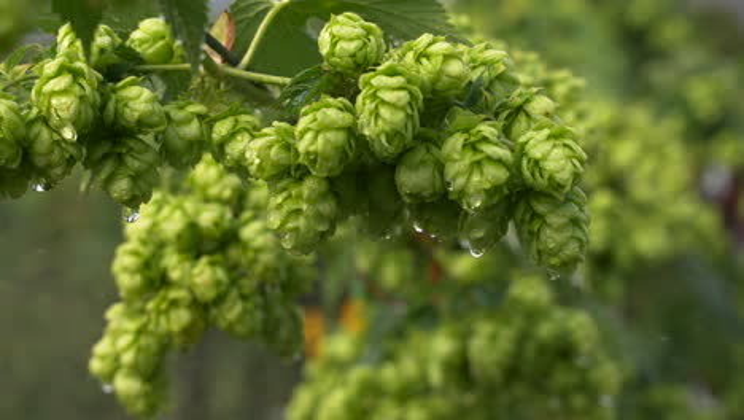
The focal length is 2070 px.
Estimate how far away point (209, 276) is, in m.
0.928
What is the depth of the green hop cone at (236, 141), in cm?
80.4
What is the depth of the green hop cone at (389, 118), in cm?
75.4
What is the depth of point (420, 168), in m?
0.767
